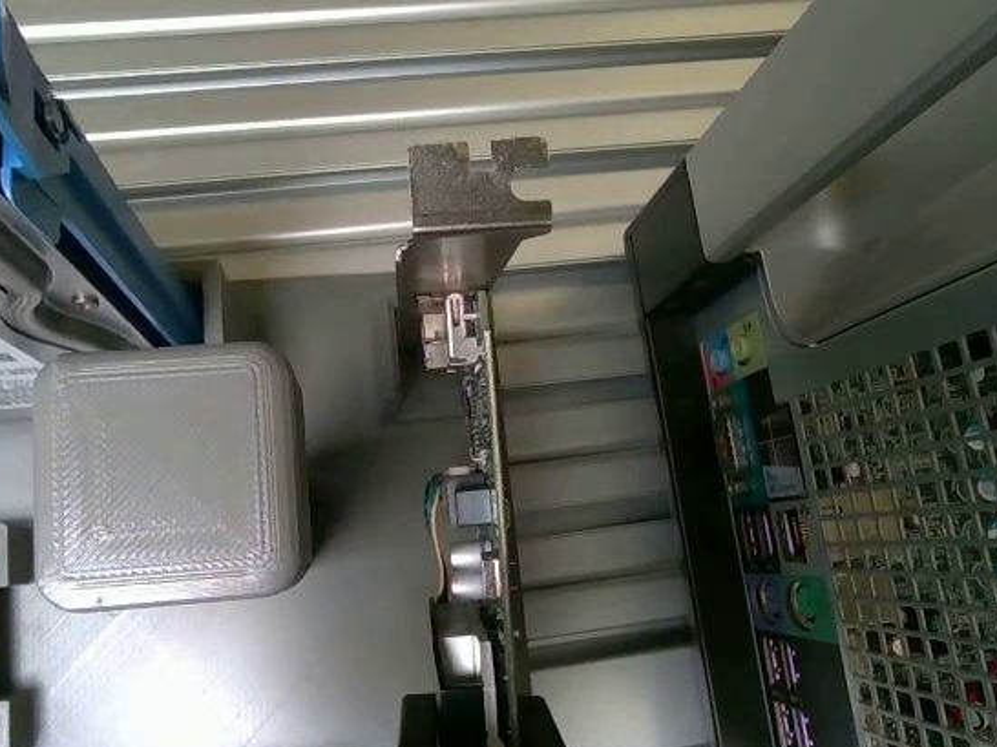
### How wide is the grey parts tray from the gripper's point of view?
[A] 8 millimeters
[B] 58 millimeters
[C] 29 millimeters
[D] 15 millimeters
C

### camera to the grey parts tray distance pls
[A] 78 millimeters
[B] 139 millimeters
A

